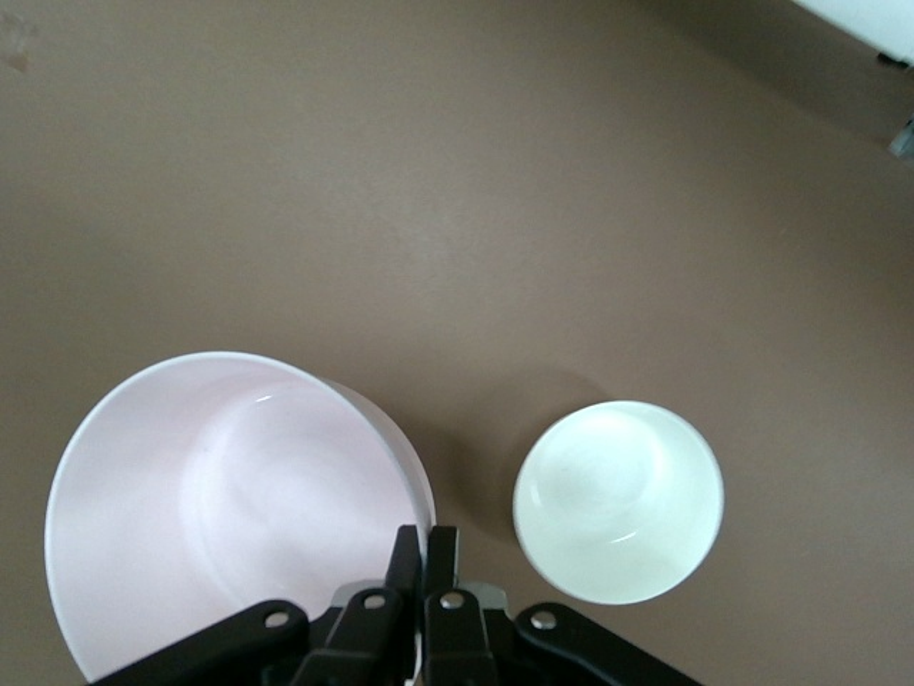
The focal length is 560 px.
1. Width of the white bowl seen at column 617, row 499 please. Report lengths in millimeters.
124 millimeters.
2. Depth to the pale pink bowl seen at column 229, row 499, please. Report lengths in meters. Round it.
0.21 meters.
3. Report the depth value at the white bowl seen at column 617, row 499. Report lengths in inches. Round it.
14 inches.
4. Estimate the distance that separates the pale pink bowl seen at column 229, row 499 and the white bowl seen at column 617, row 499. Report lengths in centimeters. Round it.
24 centimeters.
